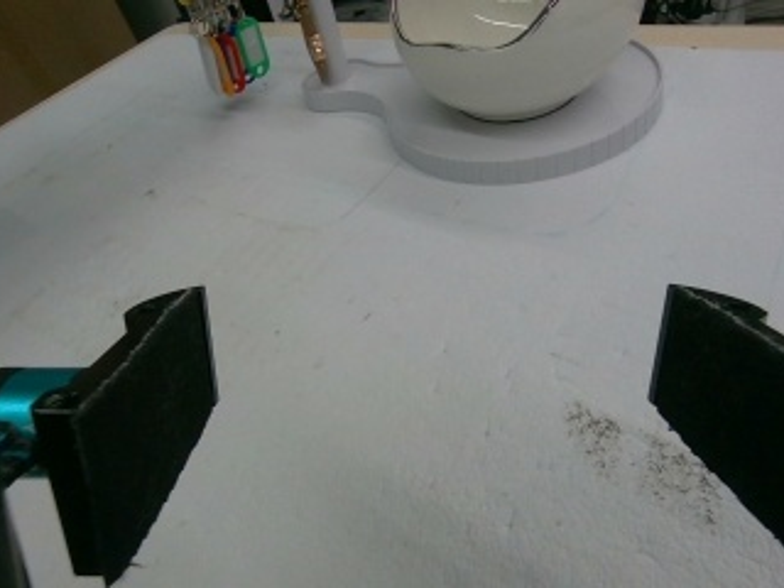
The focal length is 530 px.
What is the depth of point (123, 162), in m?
0.43
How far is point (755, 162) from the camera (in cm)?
25.9
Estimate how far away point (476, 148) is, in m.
0.30
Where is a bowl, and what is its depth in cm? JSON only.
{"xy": [505, 57], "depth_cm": 25.5}
